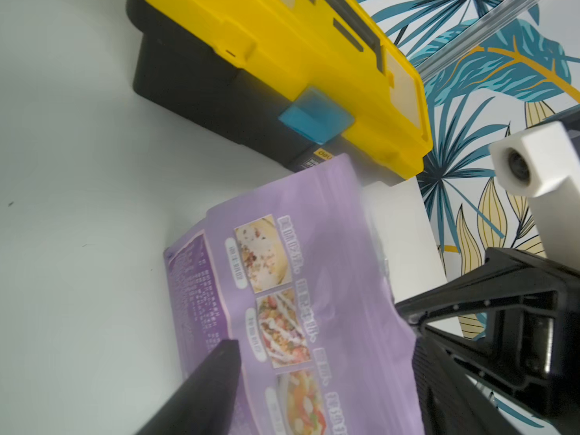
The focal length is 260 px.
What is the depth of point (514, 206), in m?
0.605
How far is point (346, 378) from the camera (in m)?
0.143
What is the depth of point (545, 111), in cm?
56.4
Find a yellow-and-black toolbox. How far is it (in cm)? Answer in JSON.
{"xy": [275, 45], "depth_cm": 23.0}
